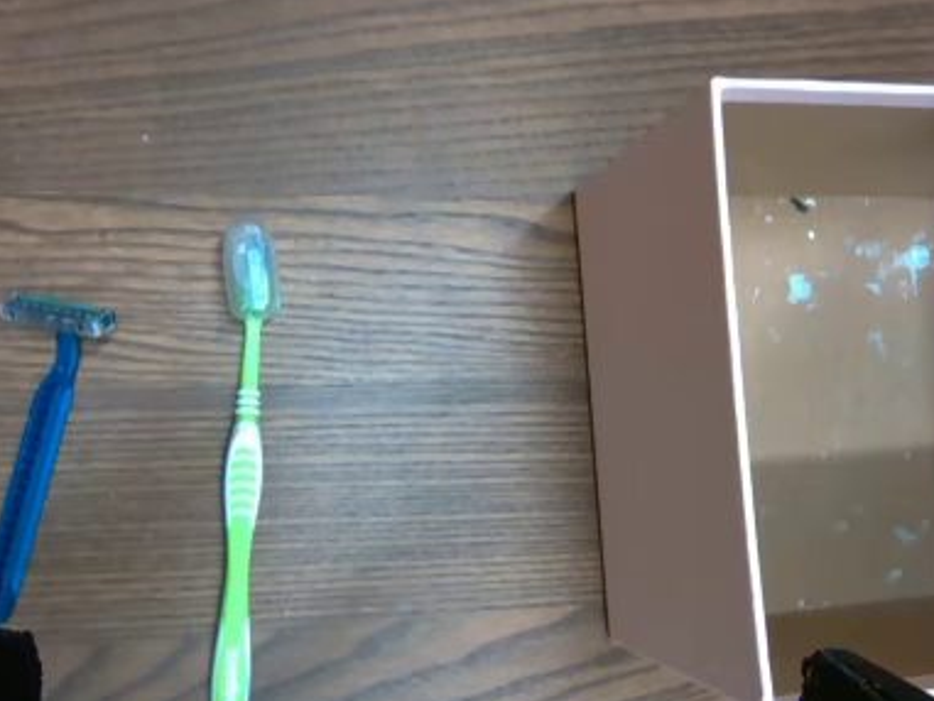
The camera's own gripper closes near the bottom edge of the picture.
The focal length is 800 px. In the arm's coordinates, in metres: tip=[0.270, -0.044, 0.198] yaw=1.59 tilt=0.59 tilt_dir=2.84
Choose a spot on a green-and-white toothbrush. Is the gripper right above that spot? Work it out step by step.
Green-and-white toothbrush: at (246, 246)
Spot straight below the gripper: (296, 538)
Error right in the image ≈ -0.021 m
Error up in the image ≈ 0.103 m
Image right, in the arm's axes = (cos(yaw), sin(yaw)) = (cos(1.59), sin(1.59)) = (-0.019, 1.000)
Image up, in the arm's axes = (-sin(yaw), cos(yaw)) = (-1.000, -0.019)
Move = error right * image right + error up * image up = -0.021 * (-0.019, 1.000) + 0.103 * (-1.000, -0.019) = (-0.103, -0.023) m
Target = tip + move = (0.270, -0.044) + (-0.103, -0.023) = (0.167, -0.067) m
Length of the move = sqrt((-0.103)^2 + (-0.023)^2) = 0.106 m
Lined up (within 0.02 m)? 0.106 >= 0.02, so no
